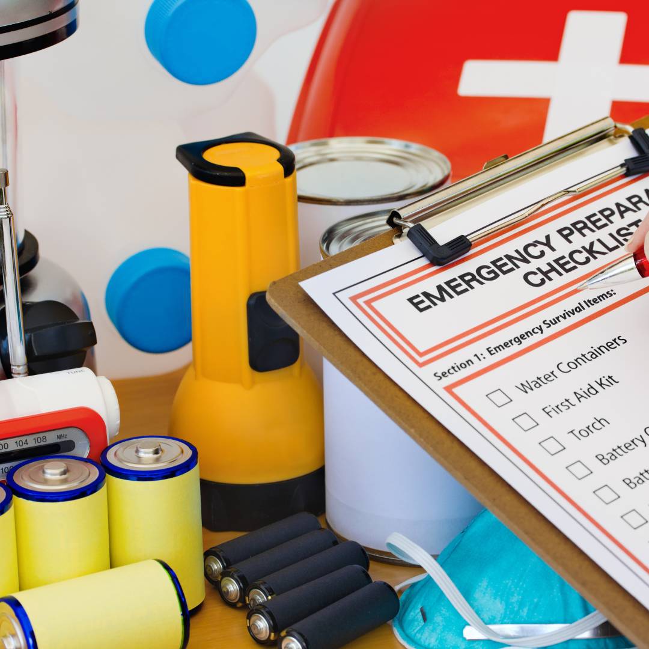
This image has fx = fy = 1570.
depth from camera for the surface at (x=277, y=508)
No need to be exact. 641 mm.
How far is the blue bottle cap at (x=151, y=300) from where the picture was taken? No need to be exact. 747 mm.
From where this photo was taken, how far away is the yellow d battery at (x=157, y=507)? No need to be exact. 564 mm.
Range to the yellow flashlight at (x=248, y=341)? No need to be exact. 625 mm.
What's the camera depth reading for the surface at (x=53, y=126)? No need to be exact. 718 mm.
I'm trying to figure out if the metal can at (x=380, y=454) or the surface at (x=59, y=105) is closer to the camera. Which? The metal can at (x=380, y=454).
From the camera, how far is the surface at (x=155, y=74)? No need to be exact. 730 mm.
